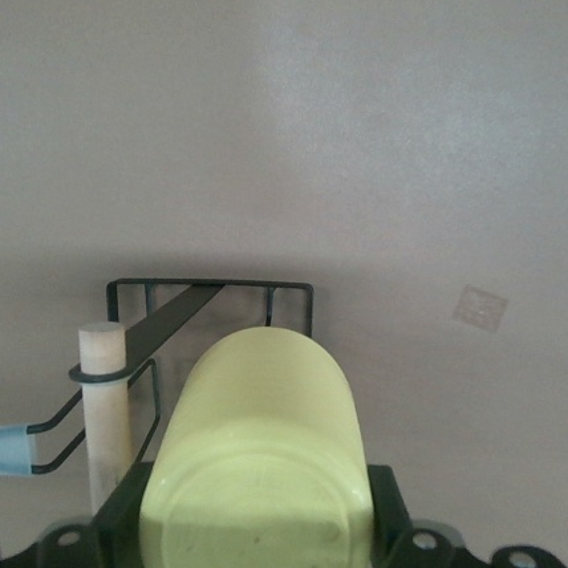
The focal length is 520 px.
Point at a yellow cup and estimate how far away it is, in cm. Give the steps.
Location: (256, 512)
Endpoints: (153, 473), (365, 473)
Apparent span = 365 - 153 = 212 px
Actual span ≈ 5.2 cm
Distance from the camera = focal length * actual span / apparent span = 520 * 5.2 / 212 = 12.8 cm
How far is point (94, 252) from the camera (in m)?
0.332
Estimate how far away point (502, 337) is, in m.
0.329
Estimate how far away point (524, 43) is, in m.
0.295
